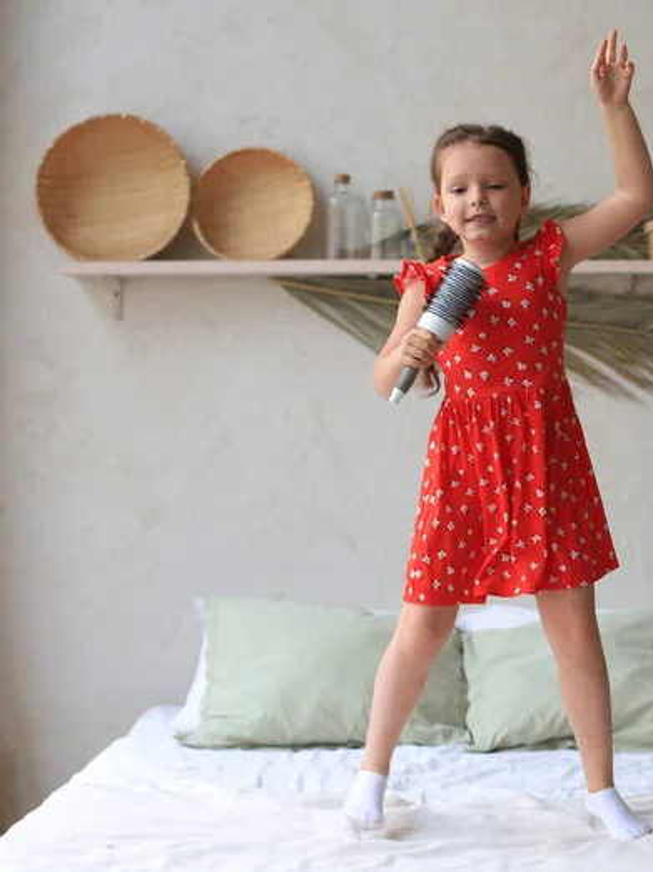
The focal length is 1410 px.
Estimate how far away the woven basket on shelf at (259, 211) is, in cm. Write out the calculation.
Edge pixels: (190, 204), (314, 204)
Physical size ~ 30.7 cm
Size in the image = 314 - 190 = 124 px
Depth = focal length * physical size / size in the image = 1410 * 30.7 / 124 = 349.1 cm
